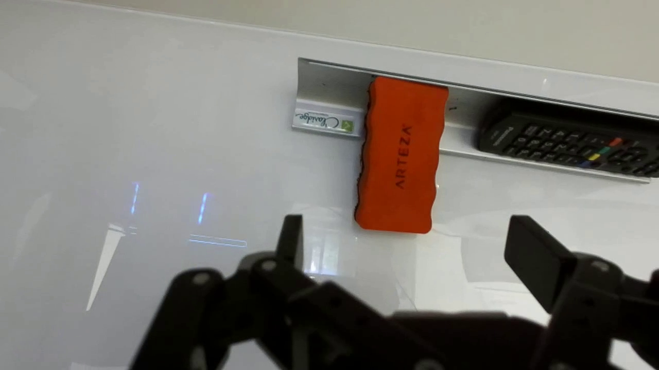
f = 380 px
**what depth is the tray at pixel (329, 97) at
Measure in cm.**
The tray at pixel (329, 97) sits about 30.8 centimeters away.

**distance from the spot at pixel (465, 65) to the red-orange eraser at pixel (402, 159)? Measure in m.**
Estimated: 0.145 meters.

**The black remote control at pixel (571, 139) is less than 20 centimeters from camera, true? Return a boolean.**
false

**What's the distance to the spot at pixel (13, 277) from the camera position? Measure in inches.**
The spot at pixel (13, 277) sits about 11.1 inches away.

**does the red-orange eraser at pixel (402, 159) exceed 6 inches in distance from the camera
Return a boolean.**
true

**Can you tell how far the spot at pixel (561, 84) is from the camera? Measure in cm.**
36.4 centimeters.

